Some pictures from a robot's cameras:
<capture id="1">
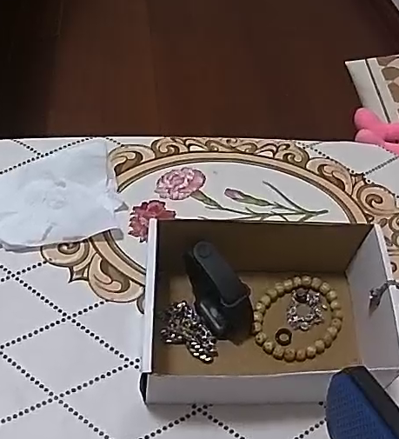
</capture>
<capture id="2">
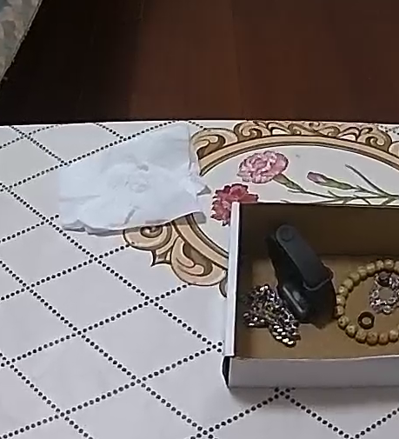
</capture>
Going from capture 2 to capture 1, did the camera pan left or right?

right

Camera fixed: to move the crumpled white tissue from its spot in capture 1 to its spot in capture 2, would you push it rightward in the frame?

yes

